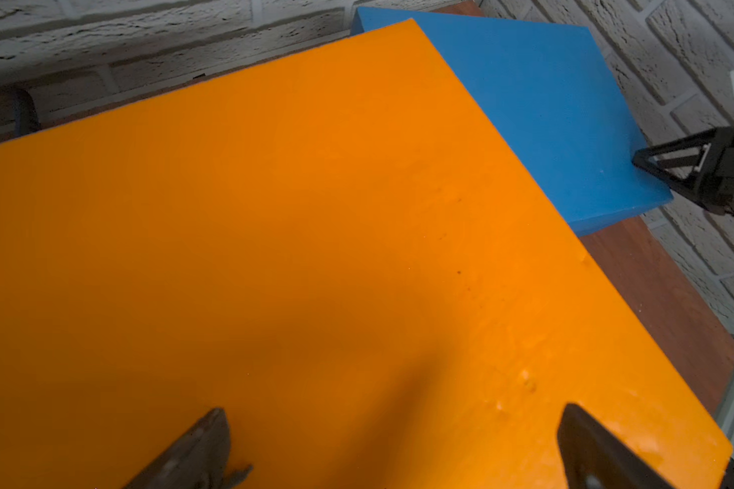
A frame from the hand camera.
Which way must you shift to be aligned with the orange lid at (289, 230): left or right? left
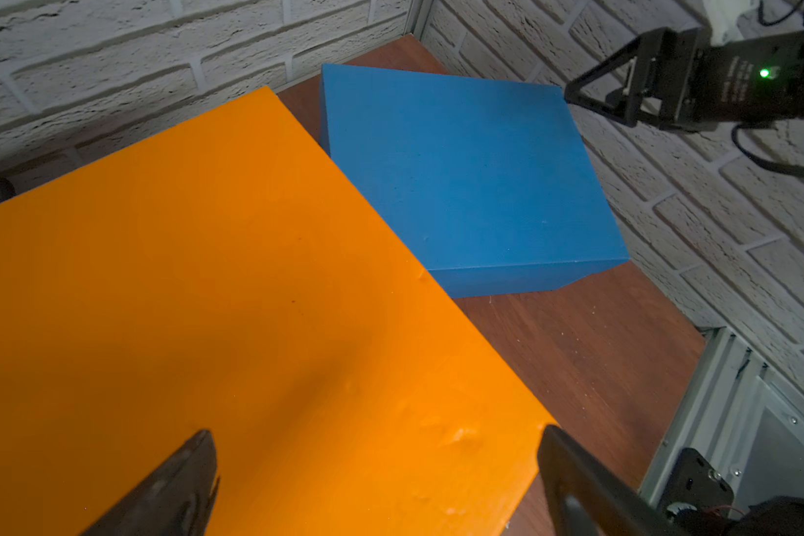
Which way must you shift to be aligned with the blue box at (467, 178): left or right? right
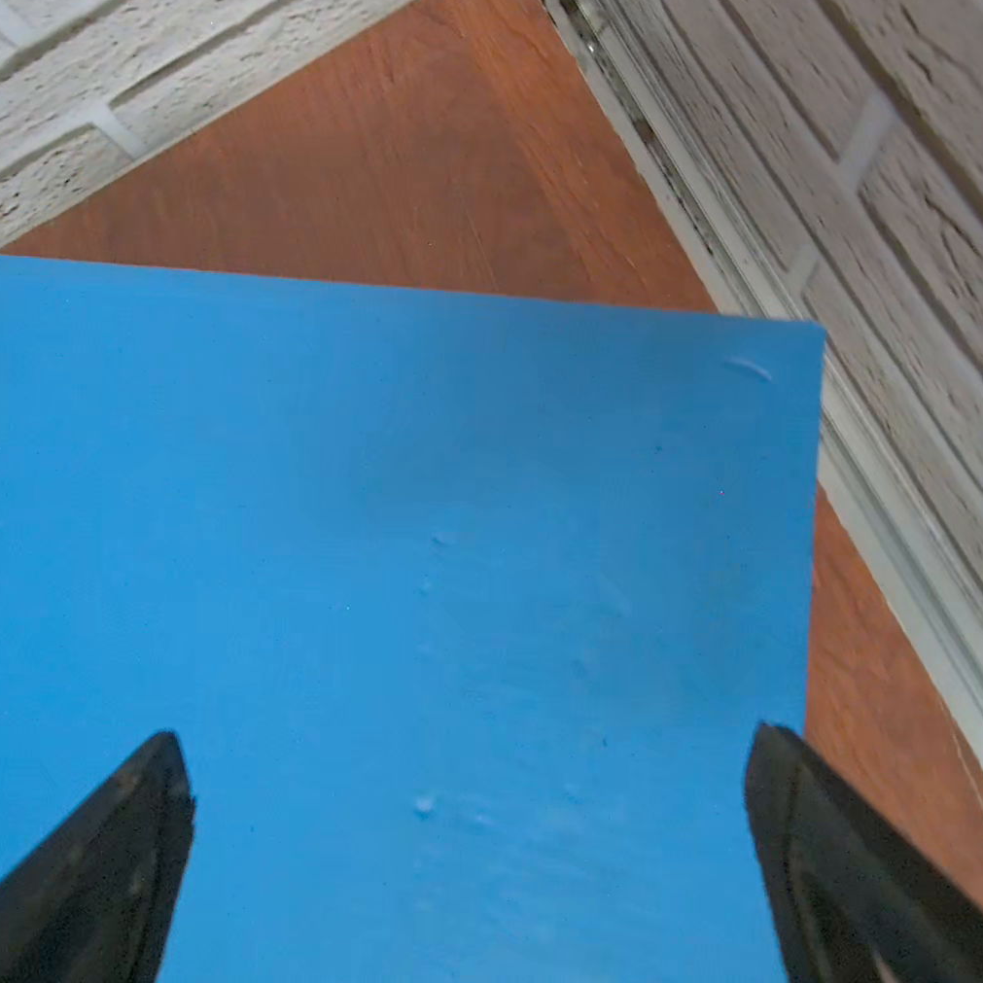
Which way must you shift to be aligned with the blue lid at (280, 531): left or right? left
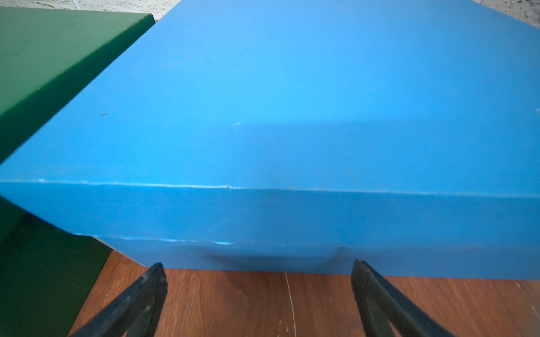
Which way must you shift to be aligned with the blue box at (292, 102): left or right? right
